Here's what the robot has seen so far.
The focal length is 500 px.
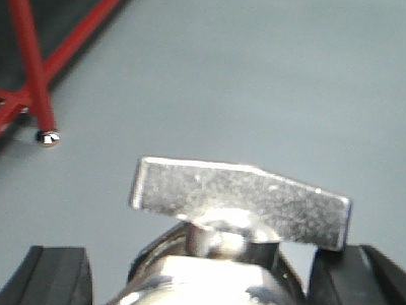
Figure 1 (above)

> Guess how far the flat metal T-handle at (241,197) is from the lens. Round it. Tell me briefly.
Its depth is about 0.1 m.
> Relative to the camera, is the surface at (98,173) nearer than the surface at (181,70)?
yep
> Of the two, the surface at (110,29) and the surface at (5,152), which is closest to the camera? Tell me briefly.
the surface at (5,152)
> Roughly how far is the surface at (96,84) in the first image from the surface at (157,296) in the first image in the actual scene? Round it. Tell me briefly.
Somewhere around 1.8 m.
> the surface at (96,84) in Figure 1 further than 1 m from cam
yep
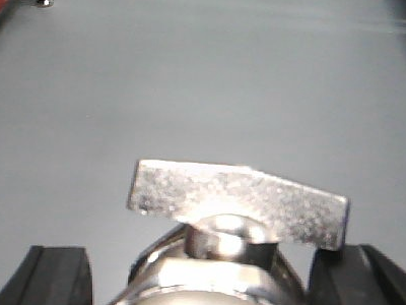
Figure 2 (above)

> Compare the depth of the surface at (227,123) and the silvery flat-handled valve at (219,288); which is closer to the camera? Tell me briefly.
The silvery flat-handled valve at (219,288) is closer to the camera.
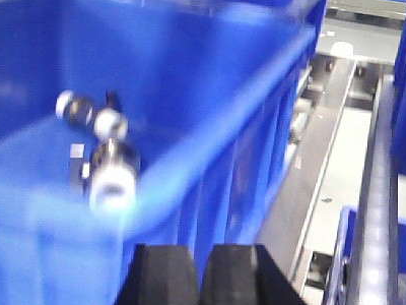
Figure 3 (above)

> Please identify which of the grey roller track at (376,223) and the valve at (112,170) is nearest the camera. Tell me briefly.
The valve is in front.
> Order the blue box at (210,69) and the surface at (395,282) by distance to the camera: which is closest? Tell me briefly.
Should be the surface at (395,282).
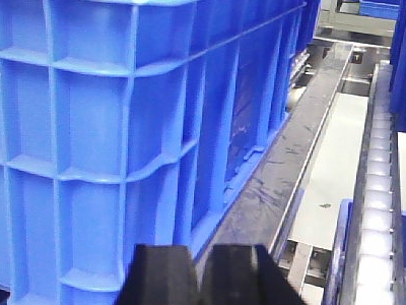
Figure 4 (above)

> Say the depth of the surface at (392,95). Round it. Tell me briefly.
It's about 0.7 m away.
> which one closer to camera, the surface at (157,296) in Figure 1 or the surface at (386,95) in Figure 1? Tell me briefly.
The nearer one is the surface at (157,296) in Figure 1.
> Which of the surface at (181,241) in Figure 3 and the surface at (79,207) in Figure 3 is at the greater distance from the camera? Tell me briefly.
The more distant is the surface at (181,241) in Figure 3.
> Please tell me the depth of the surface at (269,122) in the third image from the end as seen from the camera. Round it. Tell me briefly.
The depth is 1.8 m.
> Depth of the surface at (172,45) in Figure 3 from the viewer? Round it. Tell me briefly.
That's 0.6 m.
